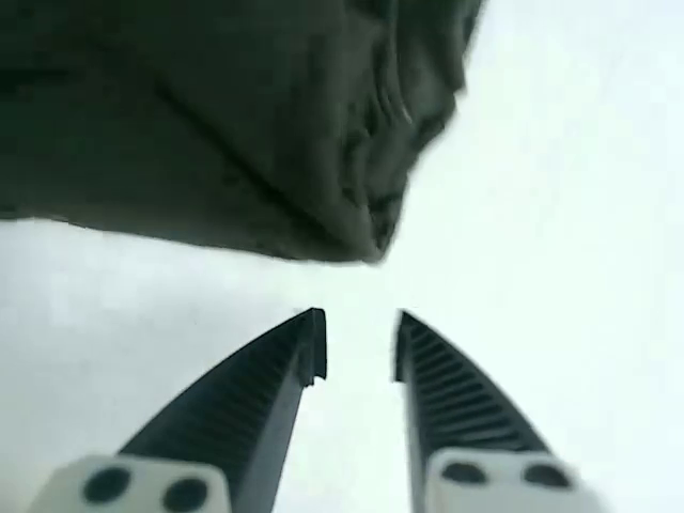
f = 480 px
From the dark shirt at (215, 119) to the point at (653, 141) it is 14.9 cm.
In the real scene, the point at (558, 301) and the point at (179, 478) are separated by 15.3 cm, point to point.
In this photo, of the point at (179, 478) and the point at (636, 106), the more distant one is the point at (636, 106).
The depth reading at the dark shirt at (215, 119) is 15.7 cm.
